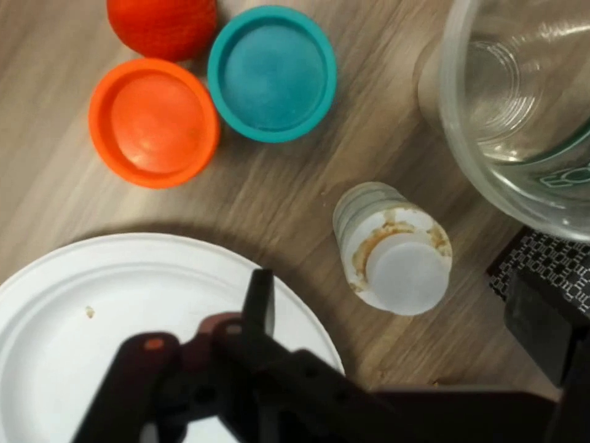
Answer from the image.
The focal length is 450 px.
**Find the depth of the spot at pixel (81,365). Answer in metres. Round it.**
It's roughly 0.26 metres from the lens.

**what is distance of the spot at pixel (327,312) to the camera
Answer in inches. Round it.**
Roughly 10 inches from the viewpoint.

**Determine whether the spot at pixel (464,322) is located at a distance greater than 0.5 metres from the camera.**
No

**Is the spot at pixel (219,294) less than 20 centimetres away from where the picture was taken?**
No

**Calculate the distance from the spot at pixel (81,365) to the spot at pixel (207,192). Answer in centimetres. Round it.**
I get 13 centimetres.

